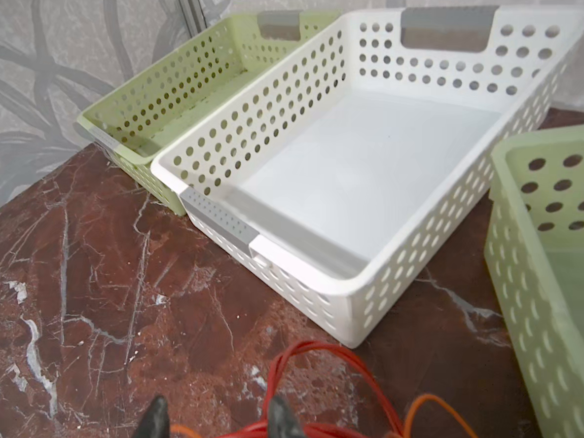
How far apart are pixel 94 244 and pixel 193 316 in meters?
0.170

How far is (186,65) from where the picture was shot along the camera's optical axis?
490 mm

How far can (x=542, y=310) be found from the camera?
17.9 centimetres

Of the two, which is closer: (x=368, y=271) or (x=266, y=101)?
(x=368, y=271)

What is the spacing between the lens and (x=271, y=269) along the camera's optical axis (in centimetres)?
23.7

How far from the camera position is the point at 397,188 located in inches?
12.70

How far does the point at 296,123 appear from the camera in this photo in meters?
0.401

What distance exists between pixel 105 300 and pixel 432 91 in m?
0.391

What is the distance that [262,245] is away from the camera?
0.196m

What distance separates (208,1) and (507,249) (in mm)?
619

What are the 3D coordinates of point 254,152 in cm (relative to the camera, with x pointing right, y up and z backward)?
(-4.4, 6.8, -36.6)

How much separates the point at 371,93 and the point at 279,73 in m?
0.129

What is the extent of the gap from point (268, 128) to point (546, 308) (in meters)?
0.271

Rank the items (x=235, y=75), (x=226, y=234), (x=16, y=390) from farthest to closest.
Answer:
(x=235, y=75), (x=16, y=390), (x=226, y=234)

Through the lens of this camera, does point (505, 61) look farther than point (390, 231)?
Yes

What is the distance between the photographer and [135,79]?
0.436m

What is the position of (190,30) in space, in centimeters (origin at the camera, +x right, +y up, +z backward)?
(-20.7, 35.5, -64.2)

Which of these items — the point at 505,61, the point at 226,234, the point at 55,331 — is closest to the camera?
the point at 226,234

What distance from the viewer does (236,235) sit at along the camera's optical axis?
205mm

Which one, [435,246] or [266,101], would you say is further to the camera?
[266,101]

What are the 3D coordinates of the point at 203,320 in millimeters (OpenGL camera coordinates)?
(-74, -79, -265)

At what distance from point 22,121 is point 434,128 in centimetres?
60.0

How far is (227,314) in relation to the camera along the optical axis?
0.266 m
